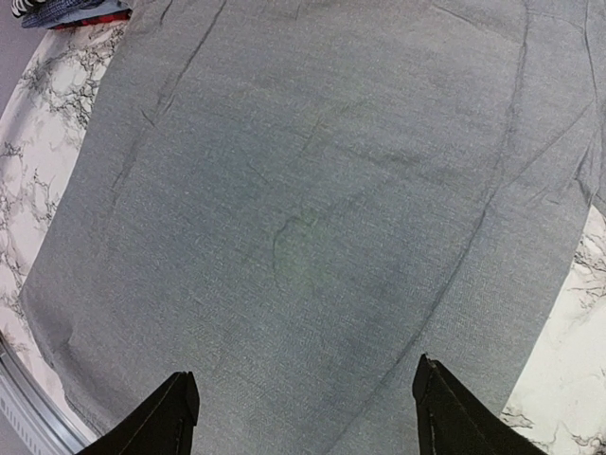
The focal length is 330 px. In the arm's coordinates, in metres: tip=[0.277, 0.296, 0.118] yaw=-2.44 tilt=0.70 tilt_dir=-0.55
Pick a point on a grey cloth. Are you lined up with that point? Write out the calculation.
Grey cloth: at (320, 193)
Spot straight below the gripper: (339, 341)
Offset right in the image ≈ -0.010 m
Offset up in the image ≈ 0.094 m
Image right, in the arm's axes = (cos(yaw), sin(yaw)) = (cos(-2.44), sin(-2.44)) = (-0.764, -0.645)
Image up, in the arm's axes = (-sin(yaw), cos(yaw)) = (0.645, -0.764)
Move = offset right · image right + offset up · image up = -0.010 · (-0.764, -0.645) + 0.094 · (0.645, -0.764) = (0.068, -0.065) m
Target = tip + move = (0.277, 0.296) + (0.068, -0.065) = (0.345, 0.231) m
Length of the move = √(0.068² + (-0.065)²) = 0.094 m
Lined up (within 0.02 m)? 0.094 ≥ 0.02, so no
